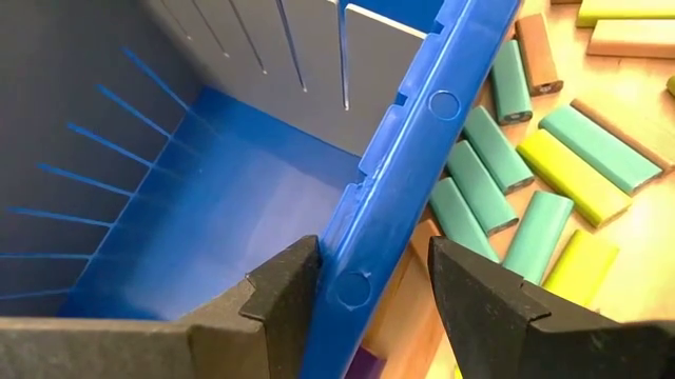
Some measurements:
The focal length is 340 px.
The distance between the lens and the spot at pixel 556,140 is 250 millimeters.
The depth of the spot at pixel 648,283 is 207 millimeters.
When the spot at pixel 350,314 and the spot at pixel 6,210 are compared by distance to the camera, the closer is the spot at pixel 350,314.
The estimated depth of the spot at pixel 377,195 from the camera is 92 millimeters.
Judging by eye, the spot at pixel 375,245 is 90 millimeters from the camera.
Looking through the camera, the spot at pixel 551,105 is about 273 millimeters away.
